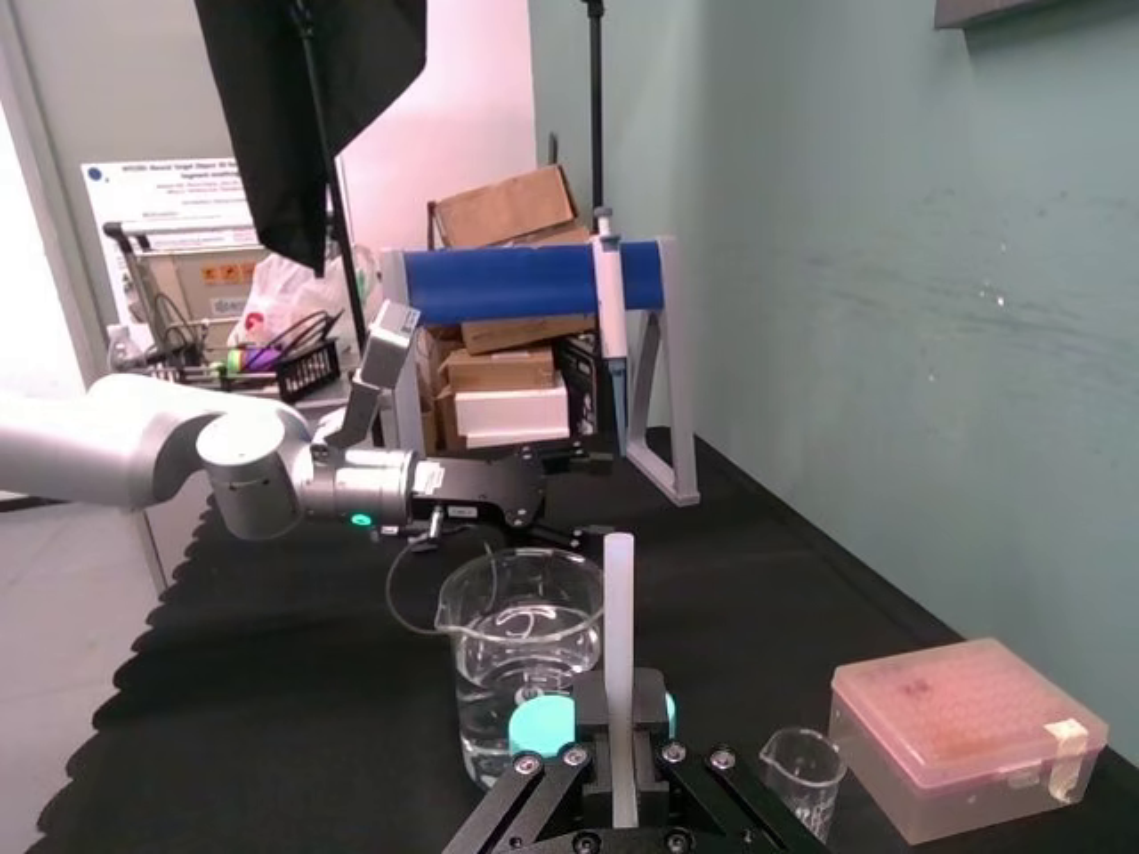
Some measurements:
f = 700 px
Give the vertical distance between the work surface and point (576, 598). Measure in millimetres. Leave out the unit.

95

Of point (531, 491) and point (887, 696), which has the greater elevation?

point (531, 491)

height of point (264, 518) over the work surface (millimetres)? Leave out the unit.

107

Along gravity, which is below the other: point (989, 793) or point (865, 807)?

point (865, 807)

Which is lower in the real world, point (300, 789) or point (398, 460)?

point (300, 789)

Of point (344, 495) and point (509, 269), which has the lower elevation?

point (344, 495)

